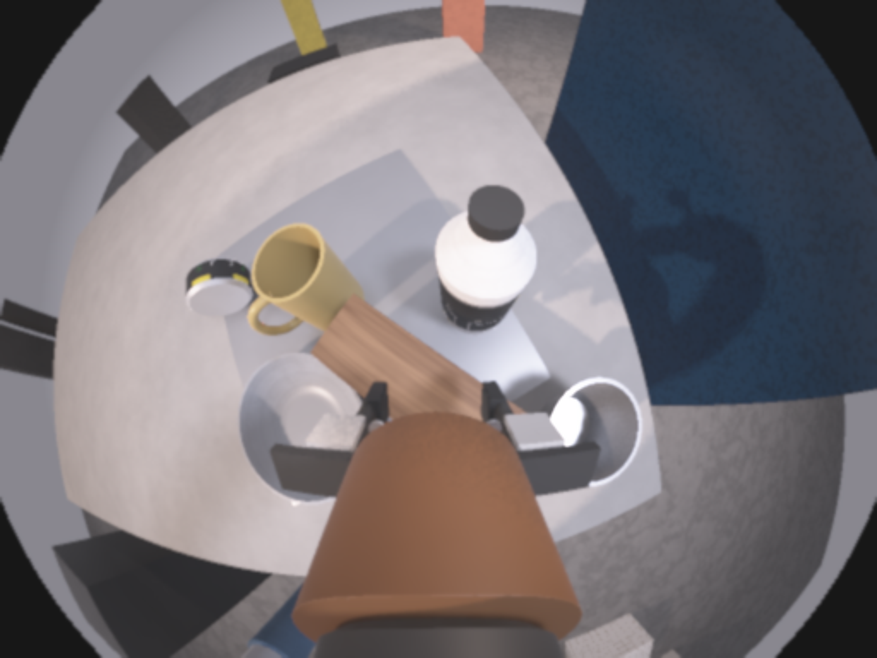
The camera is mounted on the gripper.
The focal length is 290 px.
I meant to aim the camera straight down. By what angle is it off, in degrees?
approximately 13°

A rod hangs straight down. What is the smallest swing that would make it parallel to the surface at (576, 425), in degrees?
approximately 90°

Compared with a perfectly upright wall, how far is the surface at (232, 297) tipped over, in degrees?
approximately 0°

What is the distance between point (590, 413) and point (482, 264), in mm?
approximately 204 millimetres

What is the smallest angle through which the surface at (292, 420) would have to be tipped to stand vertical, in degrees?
approximately 90°

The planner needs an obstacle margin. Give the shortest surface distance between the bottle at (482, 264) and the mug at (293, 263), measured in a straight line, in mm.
approximately 82 millimetres

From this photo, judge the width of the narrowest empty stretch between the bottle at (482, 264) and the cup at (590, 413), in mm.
approximately 80 millimetres

